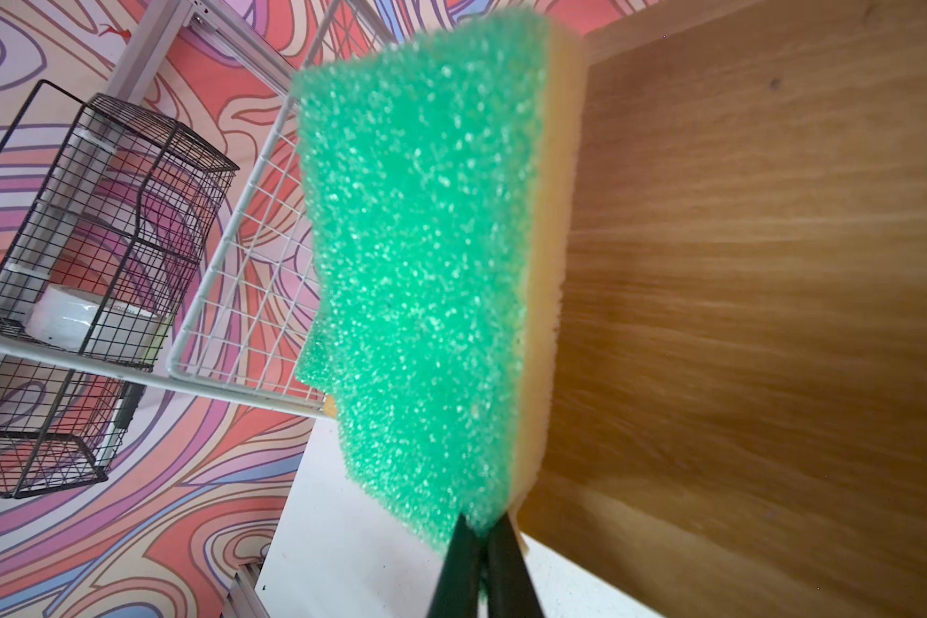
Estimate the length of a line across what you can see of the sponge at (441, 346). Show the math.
True size ≈ 10.9 cm
Edges: (440, 32), (442, 549)
Size in pixels = √((442 − 440)² + (549 − 32)²) = 517 px
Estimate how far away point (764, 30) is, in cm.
10.8
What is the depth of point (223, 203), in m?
0.546
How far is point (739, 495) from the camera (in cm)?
7.8
